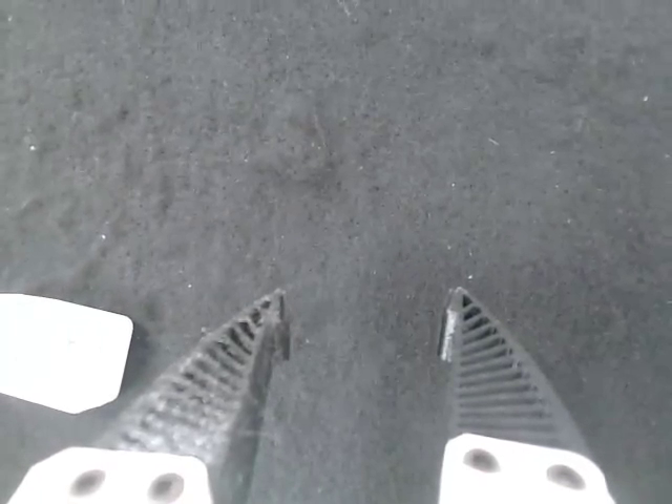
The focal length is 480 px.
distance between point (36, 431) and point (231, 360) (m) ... 0.112
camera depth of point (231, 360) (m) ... 0.102
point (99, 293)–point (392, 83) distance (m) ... 0.129
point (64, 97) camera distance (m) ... 0.185
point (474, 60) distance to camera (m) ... 0.168
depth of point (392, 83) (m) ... 0.170
